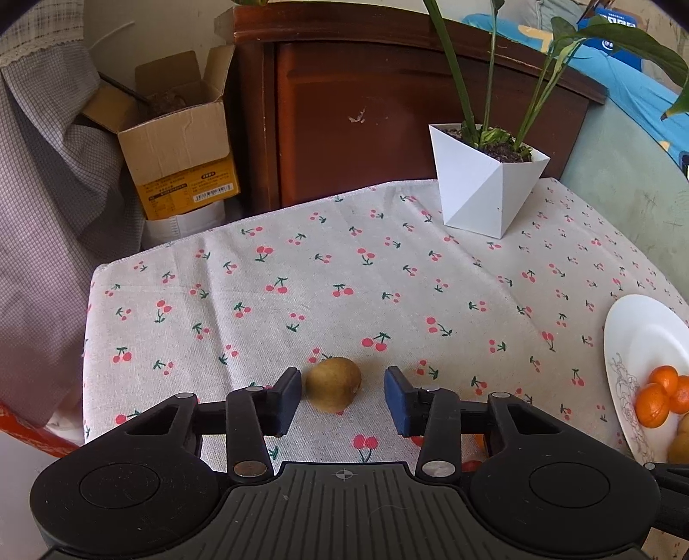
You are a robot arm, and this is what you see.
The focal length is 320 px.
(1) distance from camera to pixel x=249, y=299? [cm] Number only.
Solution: 20.4
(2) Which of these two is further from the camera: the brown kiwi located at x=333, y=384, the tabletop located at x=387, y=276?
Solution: tabletop
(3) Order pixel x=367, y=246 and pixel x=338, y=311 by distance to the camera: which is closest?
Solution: pixel x=338, y=311
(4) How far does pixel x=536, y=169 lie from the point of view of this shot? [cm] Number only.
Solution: 22.6
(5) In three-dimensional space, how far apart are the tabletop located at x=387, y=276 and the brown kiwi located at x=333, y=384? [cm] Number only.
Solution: 10.6
